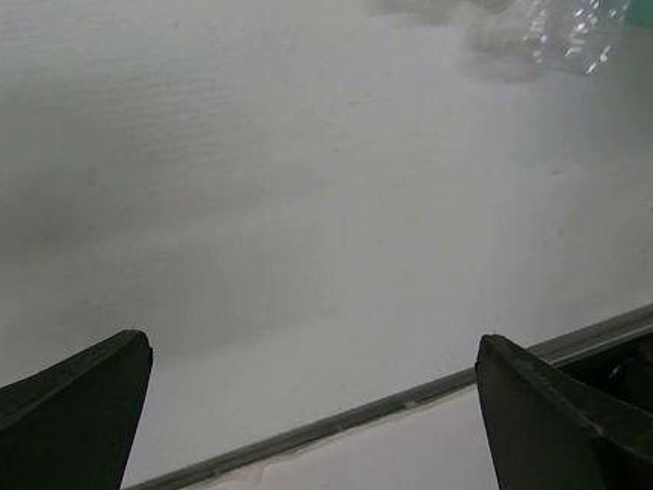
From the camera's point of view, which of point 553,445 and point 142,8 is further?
point 142,8

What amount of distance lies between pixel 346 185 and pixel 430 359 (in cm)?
16.9

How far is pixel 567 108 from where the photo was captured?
1.273ft

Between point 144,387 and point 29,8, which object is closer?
point 144,387

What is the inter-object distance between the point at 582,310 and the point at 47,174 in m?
0.425

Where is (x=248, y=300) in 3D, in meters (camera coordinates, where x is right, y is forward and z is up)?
(-0.045, 0.342, -0.032)

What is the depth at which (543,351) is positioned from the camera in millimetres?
503

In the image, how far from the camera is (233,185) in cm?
30.7

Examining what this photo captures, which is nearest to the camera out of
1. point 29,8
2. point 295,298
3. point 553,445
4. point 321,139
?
point 553,445

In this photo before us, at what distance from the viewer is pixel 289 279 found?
34.9cm

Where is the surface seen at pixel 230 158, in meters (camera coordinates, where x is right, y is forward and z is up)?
(-0.048, 0.300, 0.043)

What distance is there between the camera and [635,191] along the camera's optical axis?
0.460 meters

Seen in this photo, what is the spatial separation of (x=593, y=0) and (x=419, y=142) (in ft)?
0.375

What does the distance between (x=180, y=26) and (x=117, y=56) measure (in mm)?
30

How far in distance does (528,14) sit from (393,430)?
30.1 centimetres

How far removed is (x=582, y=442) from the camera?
84mm

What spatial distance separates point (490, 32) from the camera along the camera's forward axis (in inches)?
13.22

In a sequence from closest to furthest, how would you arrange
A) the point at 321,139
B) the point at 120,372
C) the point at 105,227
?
the point at 120,372
the point at 105,227
the point at 321,139

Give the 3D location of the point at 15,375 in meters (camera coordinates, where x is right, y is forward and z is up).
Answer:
(-0.158, 0.298, -0.067)

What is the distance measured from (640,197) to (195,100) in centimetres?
36.1

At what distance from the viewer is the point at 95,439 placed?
118 millimetres

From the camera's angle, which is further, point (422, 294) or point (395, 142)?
point (422, 294)

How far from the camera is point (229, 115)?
0.290 m
